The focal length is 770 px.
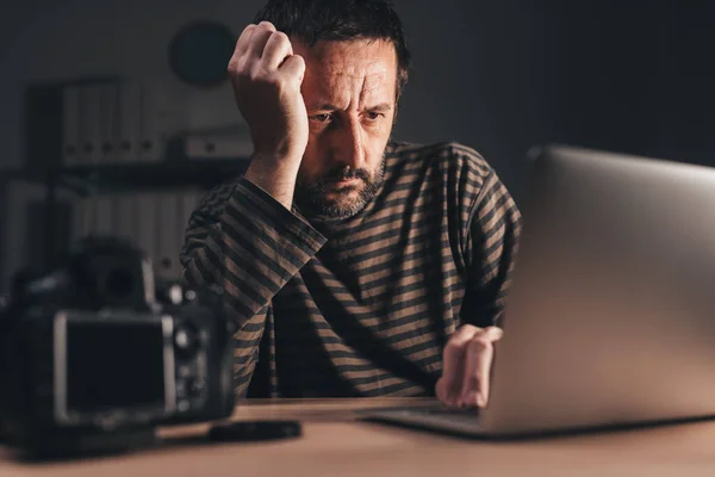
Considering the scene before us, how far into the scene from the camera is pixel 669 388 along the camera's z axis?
0.69 m

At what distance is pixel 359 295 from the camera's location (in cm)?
133

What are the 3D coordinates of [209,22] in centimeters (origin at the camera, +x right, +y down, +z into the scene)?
(-48, -70, 250)

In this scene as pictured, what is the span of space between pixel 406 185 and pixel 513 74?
1191 mm

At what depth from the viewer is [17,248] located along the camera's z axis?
7.67 feet

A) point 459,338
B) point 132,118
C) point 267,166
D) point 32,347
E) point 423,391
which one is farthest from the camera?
point 132,118

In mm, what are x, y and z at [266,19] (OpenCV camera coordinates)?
(-179, -430, 1513)

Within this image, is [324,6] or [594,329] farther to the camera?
[324,6]

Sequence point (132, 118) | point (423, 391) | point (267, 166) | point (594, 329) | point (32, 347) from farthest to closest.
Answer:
point (132, 118) → point (423, 391) → point (267, 166) → point (594, 329) → point (32, 347)

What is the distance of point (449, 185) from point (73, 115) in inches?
50.0

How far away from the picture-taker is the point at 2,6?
2.55m

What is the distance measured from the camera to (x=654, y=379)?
0.66 m

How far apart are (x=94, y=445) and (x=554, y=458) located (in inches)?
12.4

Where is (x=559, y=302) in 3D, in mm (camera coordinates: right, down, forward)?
(148, 47, 564)

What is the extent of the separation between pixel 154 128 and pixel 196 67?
40 centimetres

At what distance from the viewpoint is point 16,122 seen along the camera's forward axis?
2.45 metres

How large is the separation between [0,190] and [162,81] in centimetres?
62

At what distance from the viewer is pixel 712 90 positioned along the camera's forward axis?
230 cm

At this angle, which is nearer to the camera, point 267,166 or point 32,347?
point 32,347

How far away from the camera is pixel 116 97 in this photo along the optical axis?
215cm

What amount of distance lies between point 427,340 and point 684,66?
1514 millimetres

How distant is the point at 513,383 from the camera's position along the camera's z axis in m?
0.57

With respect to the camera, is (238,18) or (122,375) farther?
(238,18)
